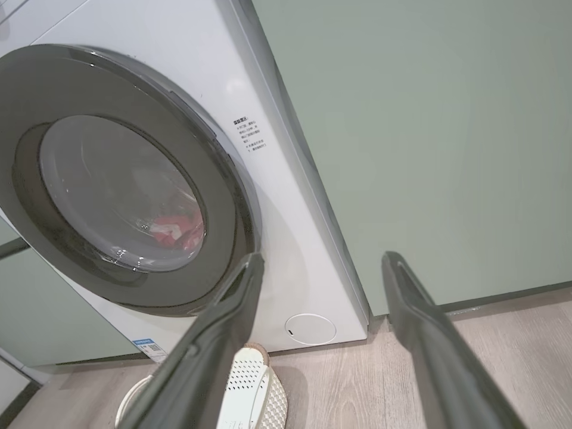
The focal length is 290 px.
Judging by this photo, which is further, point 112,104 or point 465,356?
point 112,104

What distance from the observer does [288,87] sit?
1.382ft

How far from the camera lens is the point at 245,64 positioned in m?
0.408

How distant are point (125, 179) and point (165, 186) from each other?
0.077 metres

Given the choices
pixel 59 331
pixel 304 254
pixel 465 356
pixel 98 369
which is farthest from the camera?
pixel 98 369

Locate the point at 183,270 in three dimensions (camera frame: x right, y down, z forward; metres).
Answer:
(-0.205, 0.115, 0.613)

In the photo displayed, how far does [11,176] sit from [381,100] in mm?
633

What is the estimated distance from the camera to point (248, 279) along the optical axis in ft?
0.319

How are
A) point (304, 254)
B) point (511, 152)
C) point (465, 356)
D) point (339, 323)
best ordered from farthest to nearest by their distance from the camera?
point (339, 323), point (304, 254), point (511, 152), point (465, 356)

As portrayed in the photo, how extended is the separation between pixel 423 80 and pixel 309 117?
161mm

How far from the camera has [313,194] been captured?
493mm

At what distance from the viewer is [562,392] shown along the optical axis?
16.02 inches

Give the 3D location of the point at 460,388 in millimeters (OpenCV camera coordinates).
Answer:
(36, 36, 53)

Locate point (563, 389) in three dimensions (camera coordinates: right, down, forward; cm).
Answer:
(47.5, 29.9, 40.9)

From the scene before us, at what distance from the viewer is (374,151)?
440mm

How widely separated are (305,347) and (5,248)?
76.9 centimetres

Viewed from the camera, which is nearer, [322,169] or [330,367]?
[322,169]

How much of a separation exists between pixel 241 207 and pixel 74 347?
2.831 feet

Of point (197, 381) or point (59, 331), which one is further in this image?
point (59, 331)

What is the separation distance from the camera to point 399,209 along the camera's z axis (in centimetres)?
47.8

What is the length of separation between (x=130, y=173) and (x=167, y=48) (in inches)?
11.36

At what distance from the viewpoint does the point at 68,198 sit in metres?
0.627

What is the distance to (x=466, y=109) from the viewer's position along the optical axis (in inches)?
15.23
